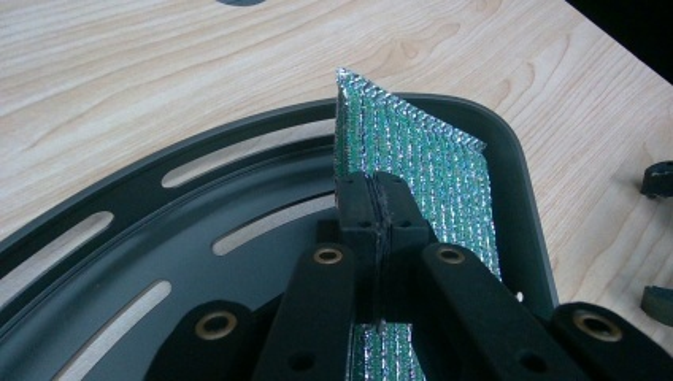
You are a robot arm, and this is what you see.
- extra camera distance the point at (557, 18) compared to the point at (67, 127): 0.129 meters
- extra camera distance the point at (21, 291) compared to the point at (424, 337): 0.047 meters
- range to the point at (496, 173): 0.171 meters
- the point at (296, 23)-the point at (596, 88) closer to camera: The point at (296, 23)
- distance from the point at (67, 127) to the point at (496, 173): 0.207 meters
